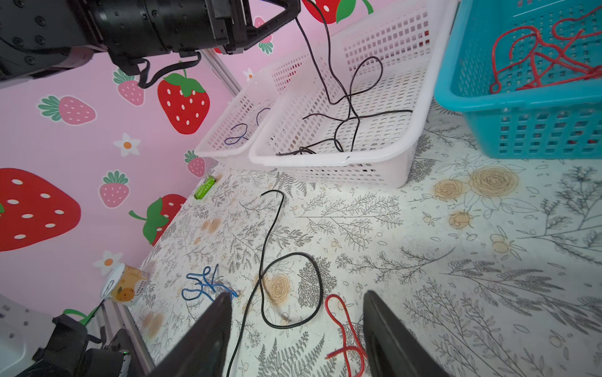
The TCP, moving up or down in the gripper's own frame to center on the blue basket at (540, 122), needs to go 0.052 meters up.
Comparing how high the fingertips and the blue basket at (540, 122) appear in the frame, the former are lower.
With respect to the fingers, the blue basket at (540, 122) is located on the right.
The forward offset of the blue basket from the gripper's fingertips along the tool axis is 0.111 meters.
